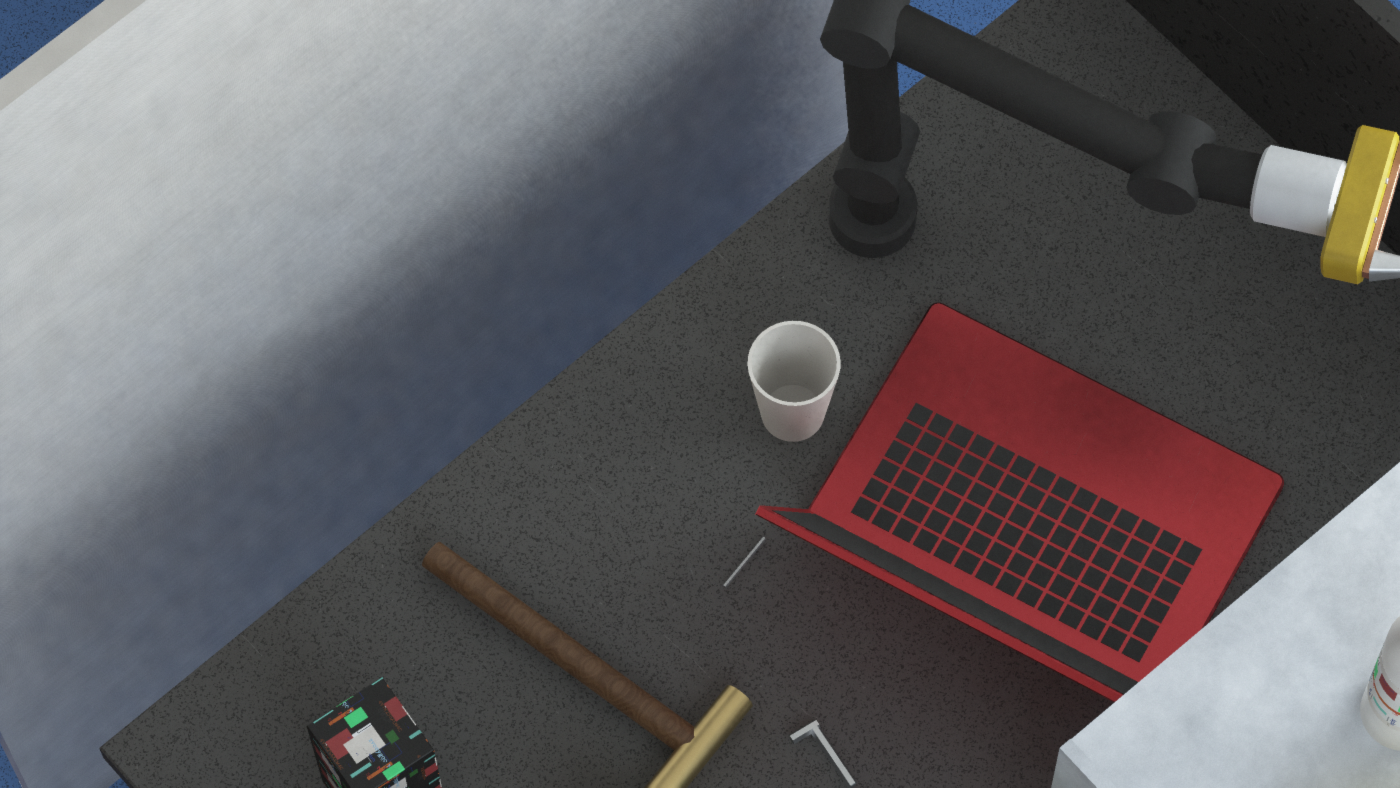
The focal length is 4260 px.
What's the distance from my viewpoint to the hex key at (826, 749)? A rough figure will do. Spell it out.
three hundred thirty-eight centimetres
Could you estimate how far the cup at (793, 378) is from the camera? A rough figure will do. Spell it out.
three hundred fifty centimetres
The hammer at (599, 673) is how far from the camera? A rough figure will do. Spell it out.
three hundred thirty-nine centimetres
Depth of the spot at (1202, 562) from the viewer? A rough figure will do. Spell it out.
three hundred forty-four centimetres
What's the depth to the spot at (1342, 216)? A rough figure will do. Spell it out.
three hundred twenty-five centimetres
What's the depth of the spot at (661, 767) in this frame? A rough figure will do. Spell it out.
three hundred thirty-seven centimetres
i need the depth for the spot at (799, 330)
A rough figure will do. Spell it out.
three hundred forty-four centimetres
